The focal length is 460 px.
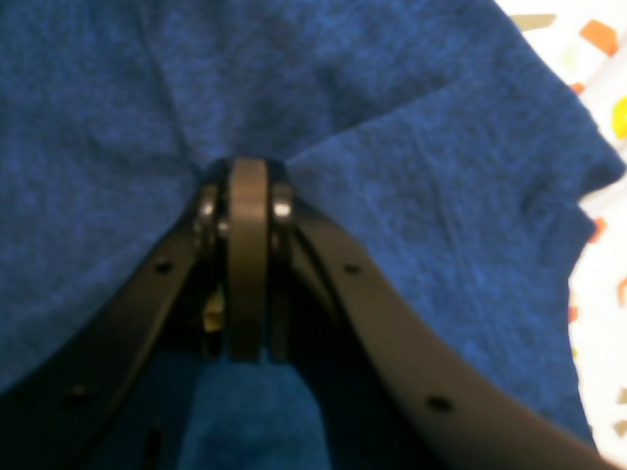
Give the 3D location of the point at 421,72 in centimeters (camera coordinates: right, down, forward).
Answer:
(3.0, -4.6, 13.6)

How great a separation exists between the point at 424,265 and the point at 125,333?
0.090m

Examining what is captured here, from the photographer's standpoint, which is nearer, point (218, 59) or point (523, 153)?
point (218, 59)

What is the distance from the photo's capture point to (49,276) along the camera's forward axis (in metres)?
0.121

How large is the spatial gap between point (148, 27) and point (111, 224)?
5.4cm

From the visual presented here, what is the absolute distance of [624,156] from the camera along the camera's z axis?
159 mm

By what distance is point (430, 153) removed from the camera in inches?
5.15

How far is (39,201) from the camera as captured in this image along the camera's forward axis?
0.388 ft

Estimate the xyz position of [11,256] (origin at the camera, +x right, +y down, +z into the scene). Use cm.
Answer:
(-8.3, 0.6, 11.8)

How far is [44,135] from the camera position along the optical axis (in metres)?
0.117

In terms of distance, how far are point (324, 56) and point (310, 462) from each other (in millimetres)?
118

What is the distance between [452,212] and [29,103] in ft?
0.389

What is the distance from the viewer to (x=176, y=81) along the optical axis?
4.54 inches

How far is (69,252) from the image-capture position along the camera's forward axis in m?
0.121

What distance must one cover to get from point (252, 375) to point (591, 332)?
11.2 cm

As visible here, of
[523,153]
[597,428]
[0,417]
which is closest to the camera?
[0,417]

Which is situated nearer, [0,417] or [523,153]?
[0,417]

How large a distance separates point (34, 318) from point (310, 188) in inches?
3.35

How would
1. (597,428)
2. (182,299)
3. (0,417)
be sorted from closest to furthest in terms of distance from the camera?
(0,417) → (182,299) → (597,428)

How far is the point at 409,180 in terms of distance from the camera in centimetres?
13.0

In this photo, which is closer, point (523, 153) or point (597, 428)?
point (523, 153)

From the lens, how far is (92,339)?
0.063 m

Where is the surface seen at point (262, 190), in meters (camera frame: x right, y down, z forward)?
(-0.011, -0.009, 0.097)
